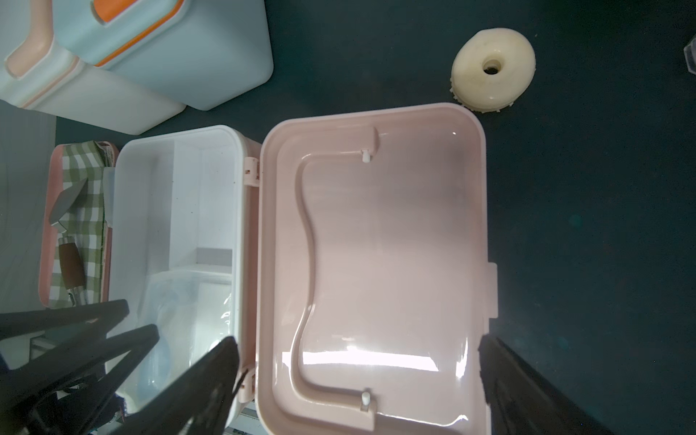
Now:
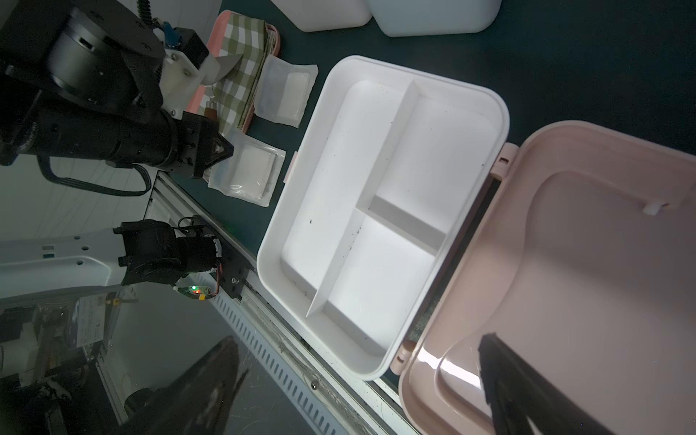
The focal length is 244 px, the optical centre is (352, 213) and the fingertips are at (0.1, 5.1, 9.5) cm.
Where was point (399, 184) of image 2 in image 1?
[210, 228]
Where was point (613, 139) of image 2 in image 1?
[321, 122]
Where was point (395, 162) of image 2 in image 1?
[202, 211]
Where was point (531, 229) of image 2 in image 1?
[304, 212]
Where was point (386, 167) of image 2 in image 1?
[197, 218]
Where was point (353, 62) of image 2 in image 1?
[130, 146]
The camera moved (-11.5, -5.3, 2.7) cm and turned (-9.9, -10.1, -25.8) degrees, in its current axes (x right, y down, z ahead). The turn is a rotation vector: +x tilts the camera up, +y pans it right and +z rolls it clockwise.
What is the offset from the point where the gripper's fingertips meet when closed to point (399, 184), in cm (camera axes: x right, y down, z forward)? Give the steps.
Match in image 1: (210, 228)
Lens distortion: small
Corrected for the turn = (210, 228) rotated by (9.9, 10.1, 25.8) degrees = (275, 137)
Disparity in x = 275 - 399 = -124 px
Pixels from centre = 275 - 352 = -77 px
Depth = (focal length * move right - pixels from centre * move ahead) / disparity = (244 * (-11.5) - (-77) * 2.7) / (-124) = (-2806 - (-207.9)) / (-124) = -2598.1 / (-124) = 21.0 cm
Right of the camera ~ 4.0 cm
Down from the camera ~ -2.3 cm
From the fingertips = (right, down, depth) - fingertips = (4.0, -2.3, 21.0) - (0.1, 5.1, 9.5) = (3.9, -7.4, 11.5) cm
Would closing now pinch that exact spot? no
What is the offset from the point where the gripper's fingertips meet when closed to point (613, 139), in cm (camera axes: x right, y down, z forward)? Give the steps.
Match in image 1: (321, 122)
Lens distortion: small
Corrected for the turn = (321, 122) rotated by (9.9, 10.1, 25.8) degrees = (419, 75)
Disparity in x = 419 - 613 = -194 px
Pixels from centre = 419 - 352 = 67 px
Depth = (focal length * move right - pixels from centre * move ahead) / disparity = (244 * (-11.5) - 67 * 2.7) / (-194) = (-2806 - 180.9) / (-194) = -2986.9 / (-194) = 15.4 cm
Right of the camera ~ 16.4 cm
Down from the camera ~ -4.4 cm
From the fingertips = (right, down, depth) - fingertips = (16.4, -4.4, 15.4) - (0.1, 5.1, 9.5) = (16.3, -9.5, 5.9) cm
Would closing now pinch that exact spot? no
